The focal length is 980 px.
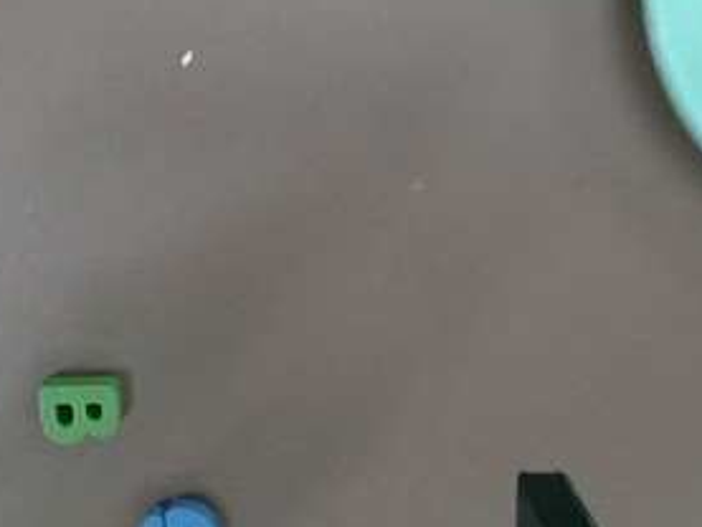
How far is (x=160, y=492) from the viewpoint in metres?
0.412

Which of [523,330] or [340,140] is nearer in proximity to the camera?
[340,140]

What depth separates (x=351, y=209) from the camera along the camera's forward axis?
374 millimetres

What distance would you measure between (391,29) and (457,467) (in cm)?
17.8

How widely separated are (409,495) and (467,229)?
11.4 cm

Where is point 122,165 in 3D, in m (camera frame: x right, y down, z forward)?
(-0.087, -0.037, 0.367)

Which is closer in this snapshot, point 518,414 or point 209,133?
point 209,133

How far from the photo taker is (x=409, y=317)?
0.389 metres

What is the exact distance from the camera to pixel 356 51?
0.355 meters

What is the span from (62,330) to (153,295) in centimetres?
4.0

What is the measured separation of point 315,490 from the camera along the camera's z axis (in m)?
0.412

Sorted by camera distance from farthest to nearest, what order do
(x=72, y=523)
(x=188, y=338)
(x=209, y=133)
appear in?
(x=72, y=523)
(x=188, y=338)
(x=209, y=133)

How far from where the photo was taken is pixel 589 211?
37.7cm

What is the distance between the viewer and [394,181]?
0.371 meters

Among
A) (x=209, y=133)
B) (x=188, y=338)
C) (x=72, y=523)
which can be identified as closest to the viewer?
(x=209, y=133)

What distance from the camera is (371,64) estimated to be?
35.7cm

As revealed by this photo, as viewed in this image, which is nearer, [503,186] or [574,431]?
[503,186]

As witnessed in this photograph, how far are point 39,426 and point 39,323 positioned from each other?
0.045m

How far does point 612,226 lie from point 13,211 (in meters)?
0.229

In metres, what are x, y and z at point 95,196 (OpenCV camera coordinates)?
(-0.098, -0.026, 0.370)

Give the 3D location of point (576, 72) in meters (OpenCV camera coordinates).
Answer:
(0.082, -0.071, 0.359)

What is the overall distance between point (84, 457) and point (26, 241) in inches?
3.67

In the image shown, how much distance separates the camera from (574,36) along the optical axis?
1.165 ft
